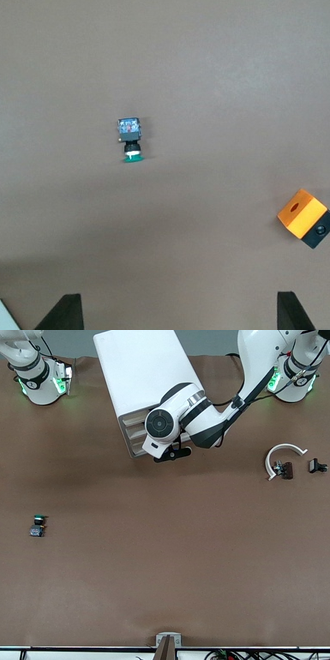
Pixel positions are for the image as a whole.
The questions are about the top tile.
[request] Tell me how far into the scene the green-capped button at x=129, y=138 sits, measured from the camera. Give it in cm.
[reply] 60.7 centimeters
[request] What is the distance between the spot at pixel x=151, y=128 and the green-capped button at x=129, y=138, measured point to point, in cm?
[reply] 4.8 centimeters
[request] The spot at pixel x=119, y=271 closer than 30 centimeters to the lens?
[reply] No
